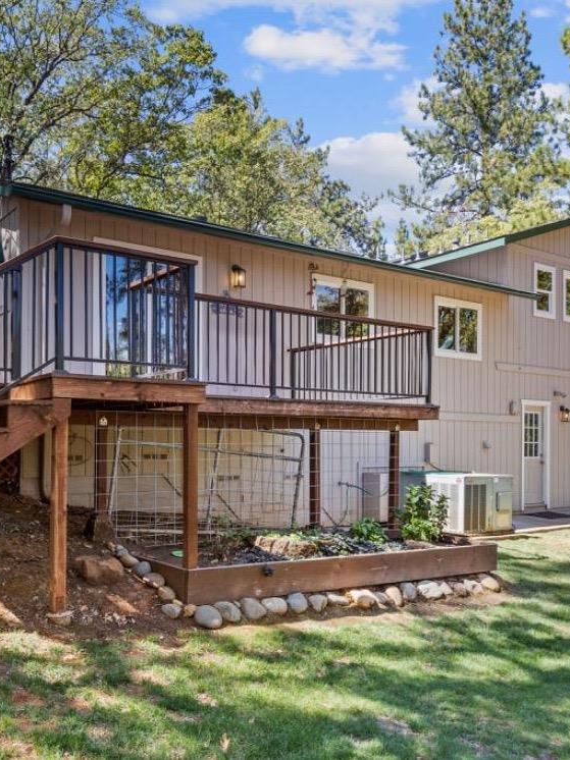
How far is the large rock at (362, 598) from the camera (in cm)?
606.2
